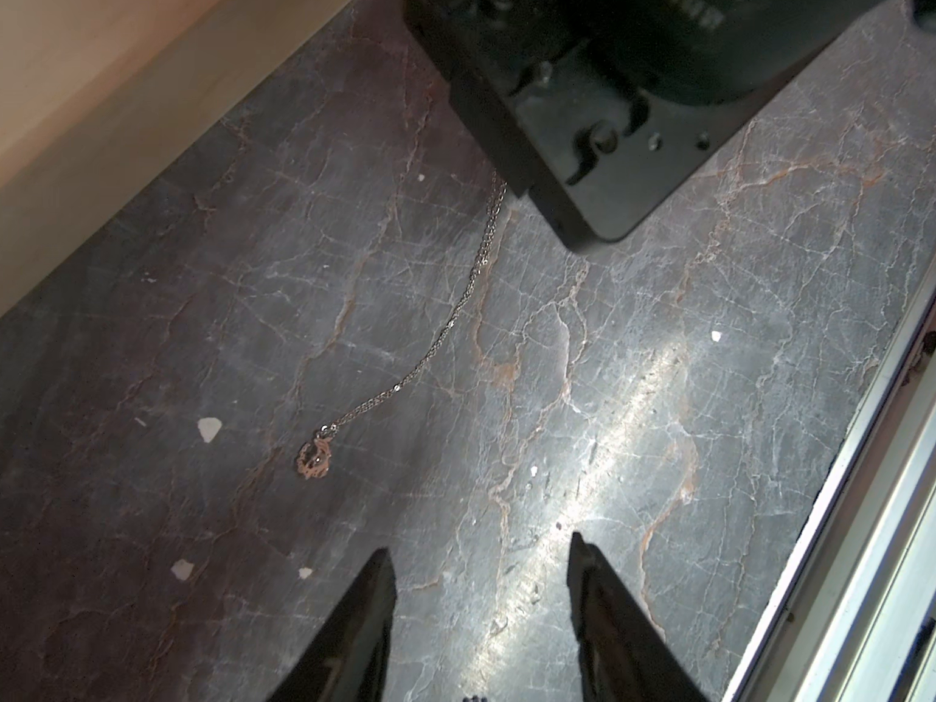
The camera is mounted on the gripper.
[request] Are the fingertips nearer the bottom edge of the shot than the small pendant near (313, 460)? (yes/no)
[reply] yes
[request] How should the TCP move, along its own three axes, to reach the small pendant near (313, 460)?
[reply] 0.067 meters left, 0.025 meters down and 0.059 meters forward
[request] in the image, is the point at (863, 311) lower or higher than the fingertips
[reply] higher
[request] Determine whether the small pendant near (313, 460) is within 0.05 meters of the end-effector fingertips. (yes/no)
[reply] no
